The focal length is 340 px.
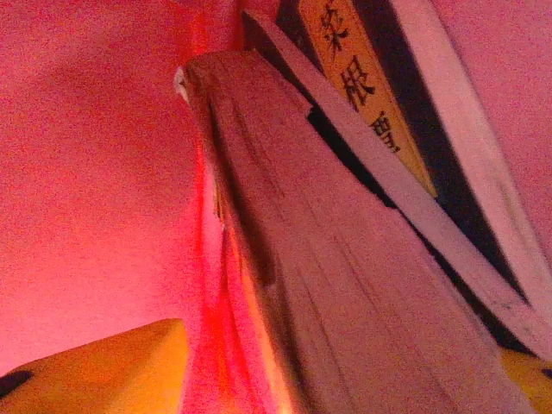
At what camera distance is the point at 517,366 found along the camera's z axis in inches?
2.51

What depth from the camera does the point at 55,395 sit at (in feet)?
0.193

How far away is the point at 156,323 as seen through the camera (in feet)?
0.282

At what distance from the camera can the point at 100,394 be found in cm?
5.7

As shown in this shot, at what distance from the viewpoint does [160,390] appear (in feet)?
0.250

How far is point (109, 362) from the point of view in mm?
69

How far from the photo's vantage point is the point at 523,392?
0.187ft

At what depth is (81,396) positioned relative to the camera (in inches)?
2.27

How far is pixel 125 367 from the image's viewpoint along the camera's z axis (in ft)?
0.216
